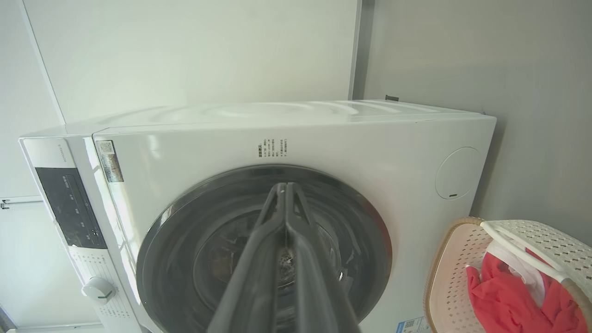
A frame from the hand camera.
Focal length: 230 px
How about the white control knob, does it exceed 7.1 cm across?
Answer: No
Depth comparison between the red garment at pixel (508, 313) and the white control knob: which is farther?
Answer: The white control knob
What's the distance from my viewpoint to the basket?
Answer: 34.6 cm
